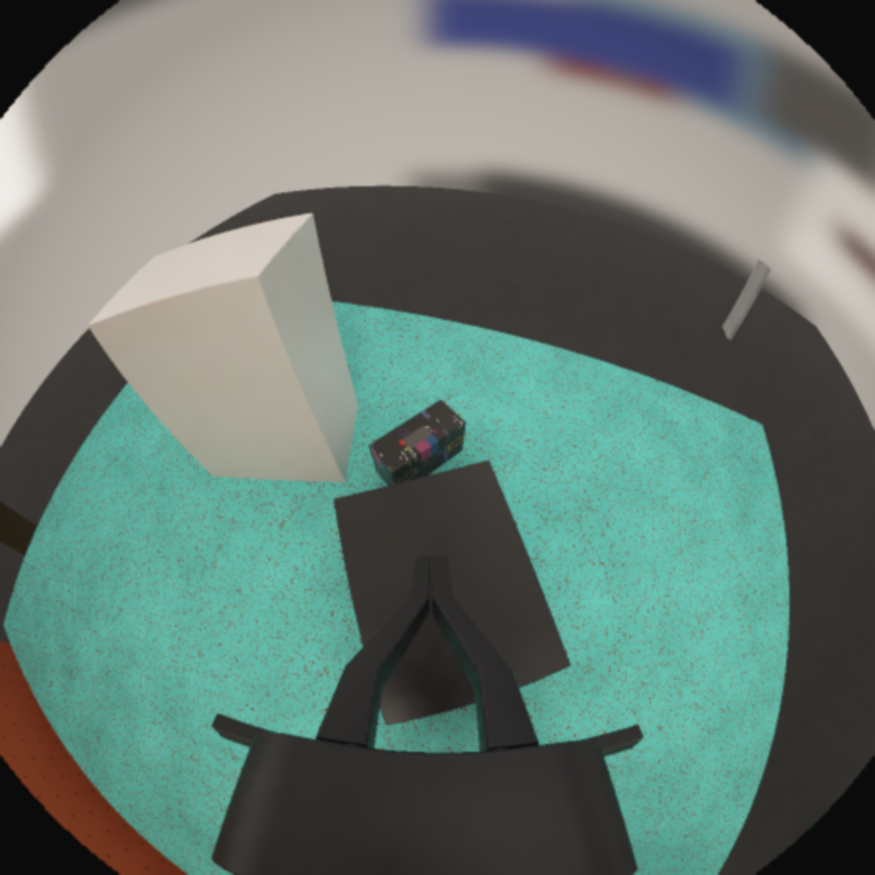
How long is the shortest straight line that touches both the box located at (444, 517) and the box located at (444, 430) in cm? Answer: 2
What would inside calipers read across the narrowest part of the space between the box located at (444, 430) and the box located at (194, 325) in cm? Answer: 3
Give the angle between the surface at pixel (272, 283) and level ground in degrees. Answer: 90
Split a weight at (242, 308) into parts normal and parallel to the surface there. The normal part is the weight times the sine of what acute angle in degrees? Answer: 0
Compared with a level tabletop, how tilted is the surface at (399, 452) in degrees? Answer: 0
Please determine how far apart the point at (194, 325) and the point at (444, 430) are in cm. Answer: 22
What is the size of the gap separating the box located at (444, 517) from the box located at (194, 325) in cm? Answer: 5
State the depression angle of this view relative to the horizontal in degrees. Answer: 56
